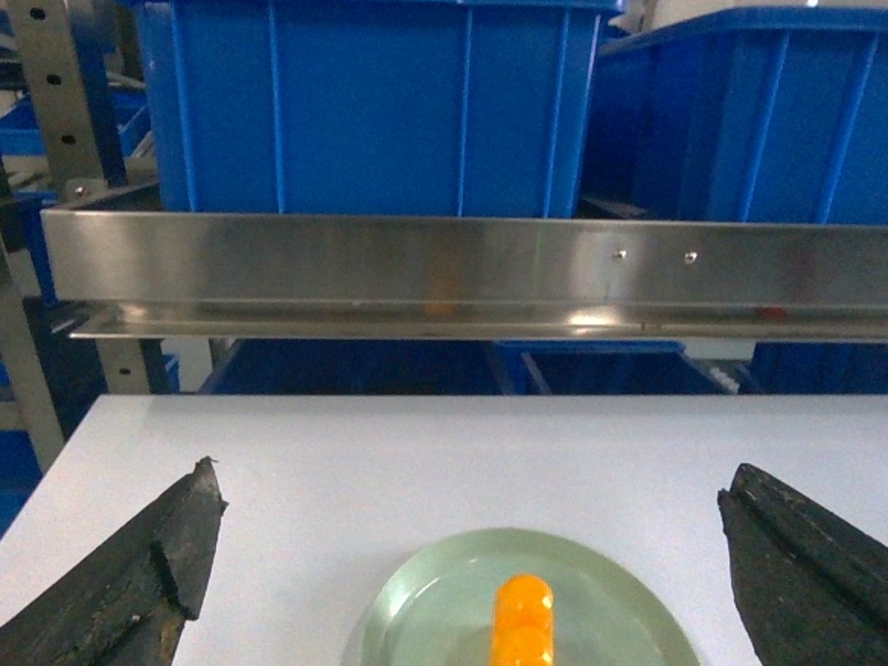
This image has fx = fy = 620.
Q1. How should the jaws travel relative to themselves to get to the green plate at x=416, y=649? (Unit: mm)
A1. left 6 mm, then down 251 mm, then forward 140 mm

